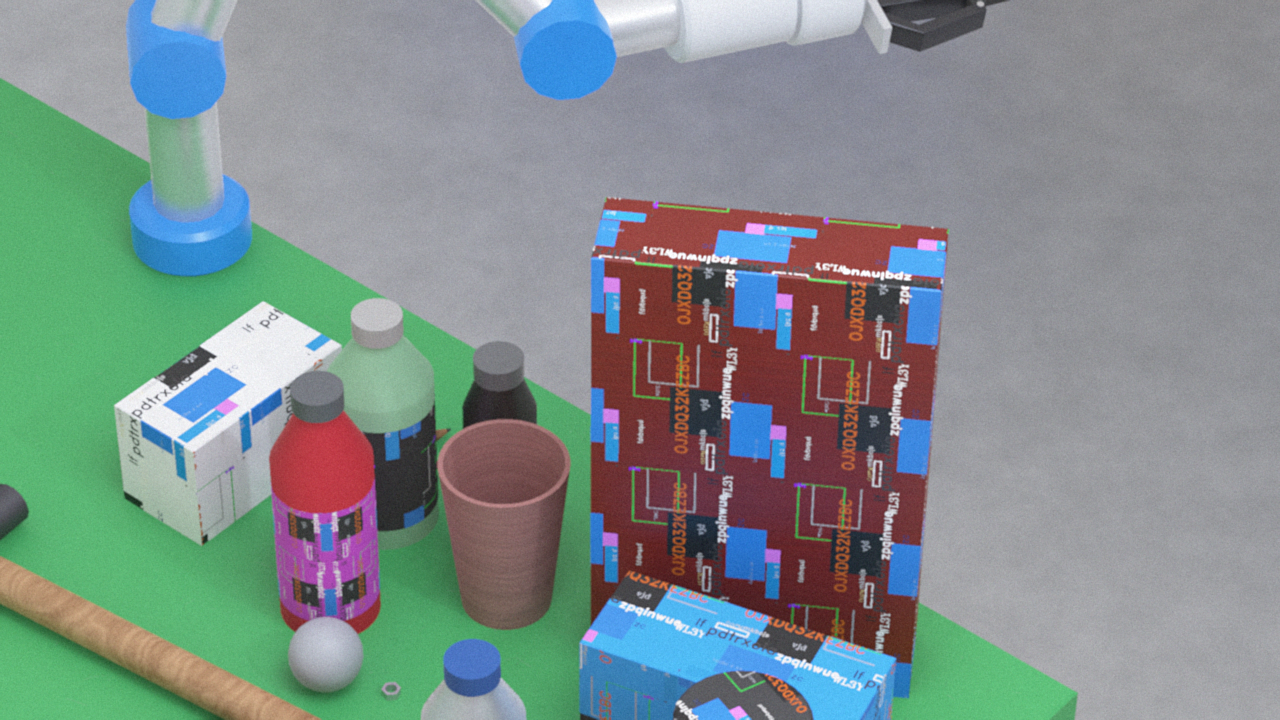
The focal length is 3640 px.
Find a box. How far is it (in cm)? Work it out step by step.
Position in the image: (766, 413)
Edges: (591, 434), (929, 461)
Size in the image = √((929 - 591)² + (461 - 434)²) = 339 px
Real size ≈ 18.4 cm
Depth = focal length × real size / size in the image = 3640 × 18.4 / 339 = 197.6 cm
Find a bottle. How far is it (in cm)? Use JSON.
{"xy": [393, 419], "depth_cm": 210.9}
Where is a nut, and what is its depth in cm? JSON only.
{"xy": [391, 687], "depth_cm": 208.2}
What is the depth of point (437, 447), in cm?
224.5
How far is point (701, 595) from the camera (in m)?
2.009
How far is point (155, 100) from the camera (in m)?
2.281
